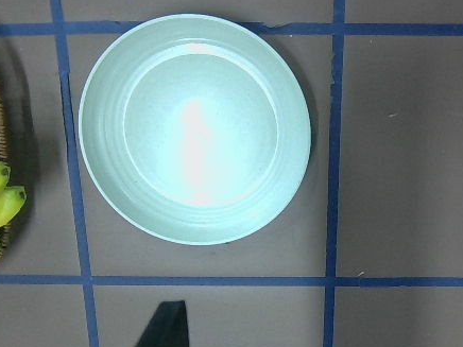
**Tell me the width of the plate in the real world.**
19.6cm

**How far off is the plate from whoever took this picture?**
44.1cm

